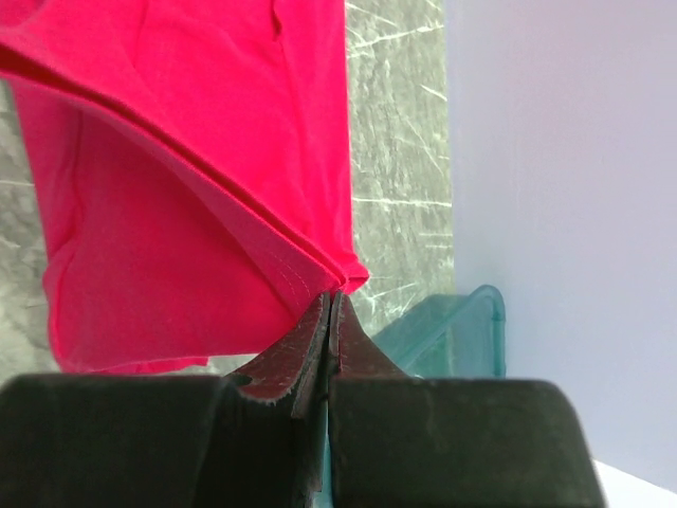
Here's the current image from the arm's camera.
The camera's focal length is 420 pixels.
depth from camera for pixel [533, 361]
Roughly is fine.
about 24 inches
Tell me how far into the scene pixel [123, 298] sits, measured from the camera. Roughly is fine.
about 9 inches
Checking: how far is pixel [297, 327] from pixel [294, 164]? Roughly is fine.
about 12 inches
Looking at this photo, what's the depth of pixel [76, 127]? Roughly is fine.
about 9 inches
